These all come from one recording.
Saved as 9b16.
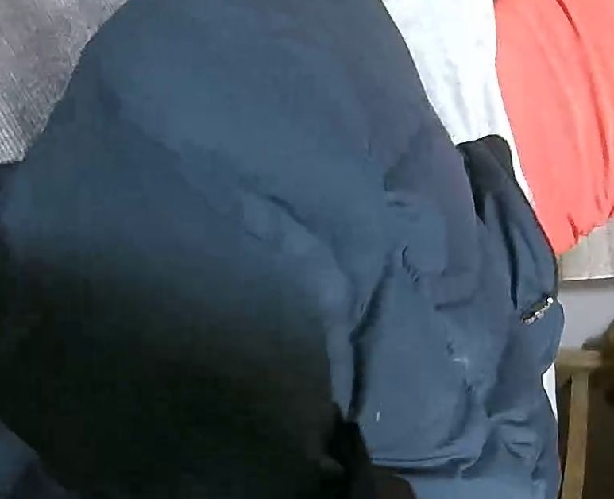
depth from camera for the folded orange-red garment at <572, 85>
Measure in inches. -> The distance between the lens and the folded orange-red garment at <572, 85> is 22.1 inches.
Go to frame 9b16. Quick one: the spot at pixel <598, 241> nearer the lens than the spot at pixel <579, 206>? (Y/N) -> N
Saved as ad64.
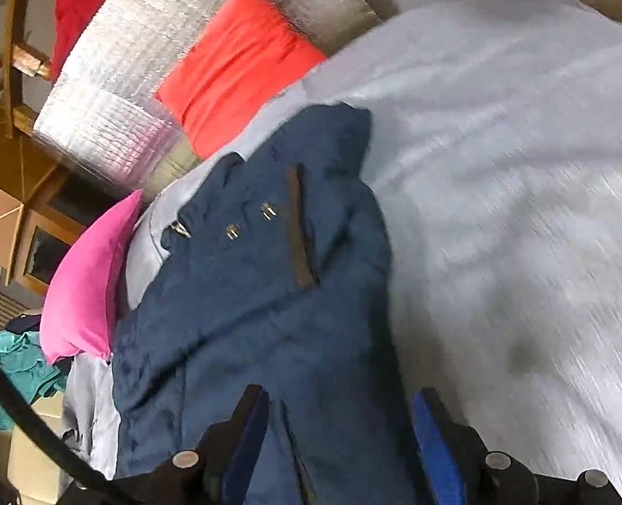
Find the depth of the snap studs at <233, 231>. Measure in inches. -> From the viewpoint of this photo, the snap studs at <233, 231> is 12.5 inches away.
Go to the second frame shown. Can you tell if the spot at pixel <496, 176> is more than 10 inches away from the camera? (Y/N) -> N
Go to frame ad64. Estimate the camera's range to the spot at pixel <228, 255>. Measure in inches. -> The depth of the spot at pixel <228, 255> is 12.1 inches.
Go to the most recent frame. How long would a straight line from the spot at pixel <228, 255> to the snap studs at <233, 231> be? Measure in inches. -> Measured in 3D, the distance from the spot at pixel <228, 255> to the snap studs at <233, 231> is 1.0 inches.
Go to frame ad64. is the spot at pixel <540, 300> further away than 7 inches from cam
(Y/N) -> N
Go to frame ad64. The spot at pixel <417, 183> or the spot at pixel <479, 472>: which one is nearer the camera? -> Comparing the spot at pixel <417, 183> and the spot at pixel <479, 472>, the smaller distance from the camera belongs to the spot at pixel <479, 472>.
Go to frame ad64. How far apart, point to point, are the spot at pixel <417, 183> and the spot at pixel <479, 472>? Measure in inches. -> The distance of the spot at pixel <417, 183> from the spot at pixel <479, 472> is about 8.6 inches.
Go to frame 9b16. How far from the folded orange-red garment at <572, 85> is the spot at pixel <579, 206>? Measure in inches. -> The folded orange-red garment at <572, 85> lies at a distance from the spot at pixel <579, 206> of about 6.9 inches.
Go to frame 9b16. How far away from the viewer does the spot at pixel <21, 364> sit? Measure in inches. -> Measured from the camera, the spot at pixel <21, 364> is 3.0 inches away.
